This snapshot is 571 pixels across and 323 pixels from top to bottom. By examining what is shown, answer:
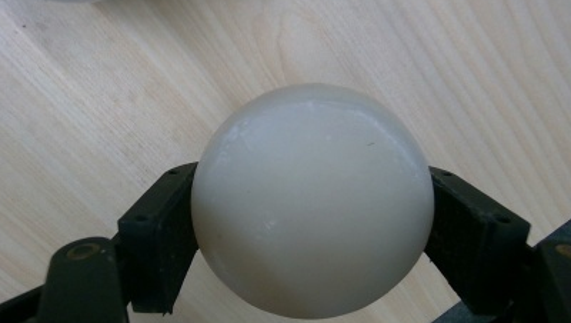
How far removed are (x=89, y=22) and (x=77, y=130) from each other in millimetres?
54

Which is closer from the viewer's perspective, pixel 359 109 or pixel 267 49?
pixel 359 109

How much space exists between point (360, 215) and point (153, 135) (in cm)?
12.7

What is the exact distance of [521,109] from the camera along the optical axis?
0.19m

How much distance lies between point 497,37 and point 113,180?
0.23 metres

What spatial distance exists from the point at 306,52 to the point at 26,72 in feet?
0.46

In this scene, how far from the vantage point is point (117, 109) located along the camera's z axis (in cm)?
15.8

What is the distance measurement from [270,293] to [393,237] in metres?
0.04

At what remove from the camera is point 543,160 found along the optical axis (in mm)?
196

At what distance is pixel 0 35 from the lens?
145 mm

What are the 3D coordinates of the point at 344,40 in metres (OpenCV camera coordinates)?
(0.031, -0.064, 0.166)

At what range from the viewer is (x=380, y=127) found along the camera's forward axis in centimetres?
7.5

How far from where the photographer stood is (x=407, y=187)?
7.7 cm

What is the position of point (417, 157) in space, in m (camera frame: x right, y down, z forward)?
(0.033, -0.001, 0.079)

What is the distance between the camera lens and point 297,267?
0.08 m

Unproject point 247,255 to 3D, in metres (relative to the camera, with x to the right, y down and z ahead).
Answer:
(-0.010, 0.024, 0.081)

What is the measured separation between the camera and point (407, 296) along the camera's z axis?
20.5 centimetres

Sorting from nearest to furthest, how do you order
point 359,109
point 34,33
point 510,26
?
point 359,109
point 34,33
point 510,26

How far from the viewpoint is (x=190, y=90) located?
161mm

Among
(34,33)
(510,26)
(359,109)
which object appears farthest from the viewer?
(510,26)

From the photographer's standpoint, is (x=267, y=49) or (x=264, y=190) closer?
(x=264, y=190)

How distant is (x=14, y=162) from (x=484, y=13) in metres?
0.26

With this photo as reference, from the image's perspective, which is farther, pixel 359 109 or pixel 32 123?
pixel 32 123
